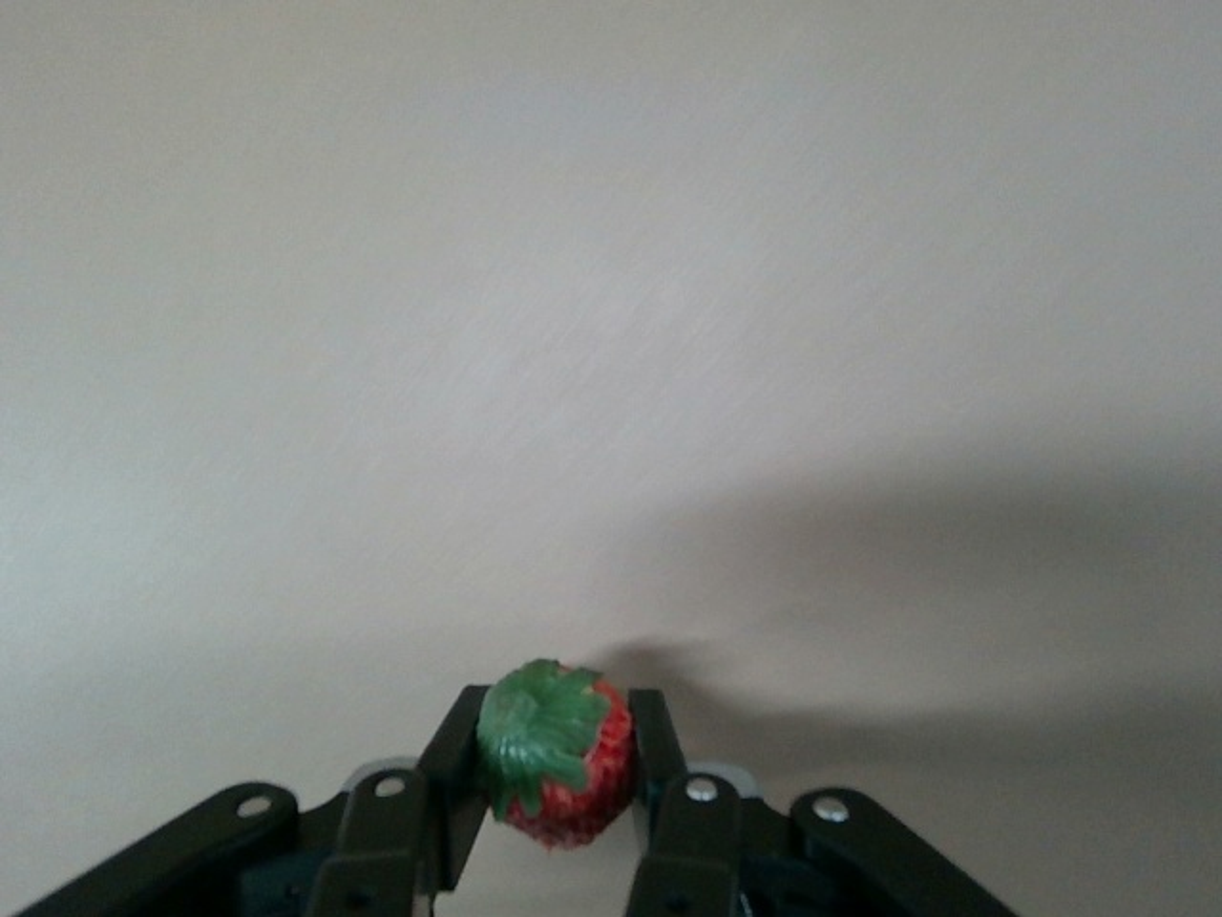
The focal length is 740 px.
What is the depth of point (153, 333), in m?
0.195
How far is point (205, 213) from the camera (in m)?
0.189
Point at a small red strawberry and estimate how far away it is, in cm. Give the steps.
Pixel: (560, 767)
Endpoints: (555, 661), (555, 845)
Apparent span = 845 - 661 = 184 px
Physical span ≈ 3.2 cm
Depth = focal length * physical span / apparent span = 740 * 3.2 / 184 = 12.9 cm
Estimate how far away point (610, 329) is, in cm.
16.3
